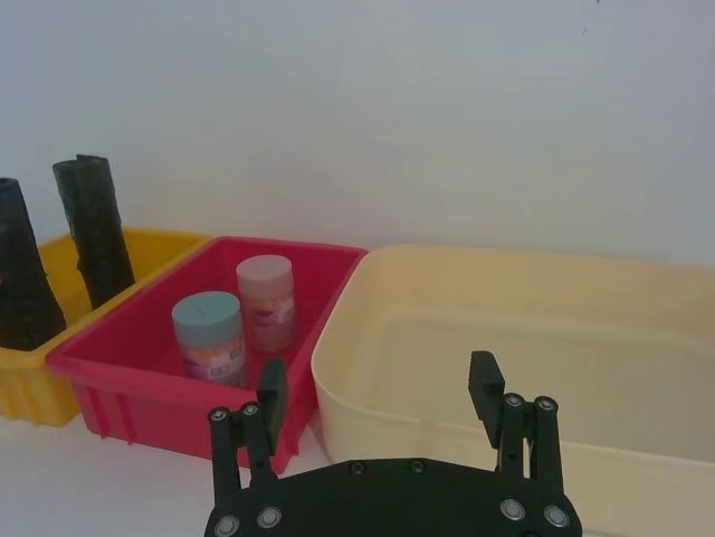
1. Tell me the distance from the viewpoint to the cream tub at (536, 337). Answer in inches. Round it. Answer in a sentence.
The depth is 17 inches.
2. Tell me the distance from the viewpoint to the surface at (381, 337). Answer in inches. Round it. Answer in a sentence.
The depth is 17 inches.
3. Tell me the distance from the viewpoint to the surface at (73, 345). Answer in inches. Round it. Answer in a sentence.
The depth is 12 inches.
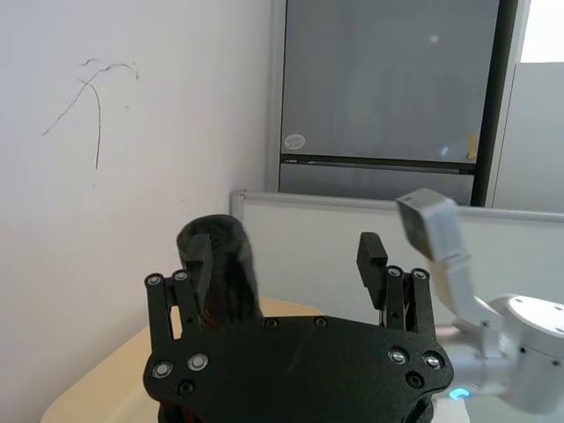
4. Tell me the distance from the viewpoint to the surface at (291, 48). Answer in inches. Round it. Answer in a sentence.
The depth is 49 inches.
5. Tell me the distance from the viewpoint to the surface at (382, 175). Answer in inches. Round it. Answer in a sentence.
The depth is 49 inches.
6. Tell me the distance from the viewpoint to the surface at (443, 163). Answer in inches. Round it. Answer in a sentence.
The depth is 47 inches.
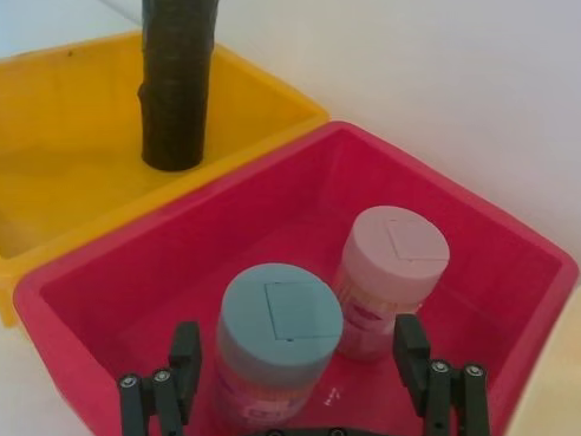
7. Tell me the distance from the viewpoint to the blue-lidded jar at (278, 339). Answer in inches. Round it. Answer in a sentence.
The depth is 7 inches.
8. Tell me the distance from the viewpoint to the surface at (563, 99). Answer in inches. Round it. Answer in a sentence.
The depth is 11 inches.
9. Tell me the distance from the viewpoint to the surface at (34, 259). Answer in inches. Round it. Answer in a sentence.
The depth is 8 inches.
